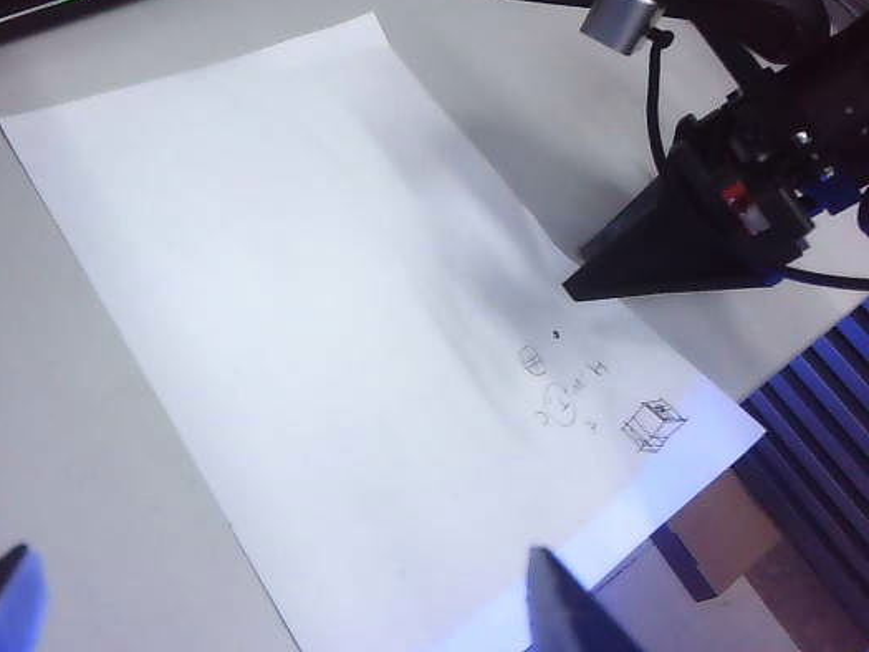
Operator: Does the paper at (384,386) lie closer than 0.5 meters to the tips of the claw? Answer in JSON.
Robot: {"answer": true}
